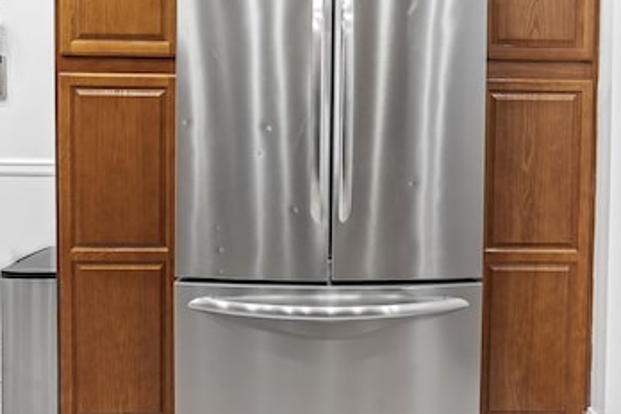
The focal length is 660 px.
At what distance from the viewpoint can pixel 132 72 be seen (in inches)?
84.1

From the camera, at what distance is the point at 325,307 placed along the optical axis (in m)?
1.91

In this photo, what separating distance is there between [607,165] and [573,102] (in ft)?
0.77

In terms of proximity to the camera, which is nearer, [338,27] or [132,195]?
[338,27]

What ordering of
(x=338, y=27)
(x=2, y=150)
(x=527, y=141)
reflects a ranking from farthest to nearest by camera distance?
(x=2, y=150) → (x=527, y=141) → (x=338, y=27)

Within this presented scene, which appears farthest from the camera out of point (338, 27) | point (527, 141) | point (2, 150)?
point (2, 150)

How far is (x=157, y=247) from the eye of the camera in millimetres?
2201

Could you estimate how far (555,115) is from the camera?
7.06 ft

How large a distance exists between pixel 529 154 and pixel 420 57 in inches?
22.8

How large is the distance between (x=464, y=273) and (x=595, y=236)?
0.56 meters

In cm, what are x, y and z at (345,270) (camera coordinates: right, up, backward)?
(10, -18, -193)

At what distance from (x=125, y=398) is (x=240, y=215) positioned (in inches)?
31.8

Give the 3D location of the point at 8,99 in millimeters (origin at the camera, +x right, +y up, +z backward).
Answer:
(-1317, 475, -2879)

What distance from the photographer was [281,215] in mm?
1908

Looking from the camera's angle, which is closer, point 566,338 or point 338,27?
point 338,27

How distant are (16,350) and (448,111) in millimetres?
1698

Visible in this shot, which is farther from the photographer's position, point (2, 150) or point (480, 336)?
point (2, 150)

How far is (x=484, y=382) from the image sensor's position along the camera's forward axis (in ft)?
7.36

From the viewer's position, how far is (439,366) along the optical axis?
6.47ft

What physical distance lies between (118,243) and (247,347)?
0.58 metres

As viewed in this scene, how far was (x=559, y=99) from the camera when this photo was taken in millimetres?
2145

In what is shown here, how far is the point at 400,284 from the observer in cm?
195

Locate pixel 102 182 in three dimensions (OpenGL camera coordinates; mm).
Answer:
(-675, 82, -2167)
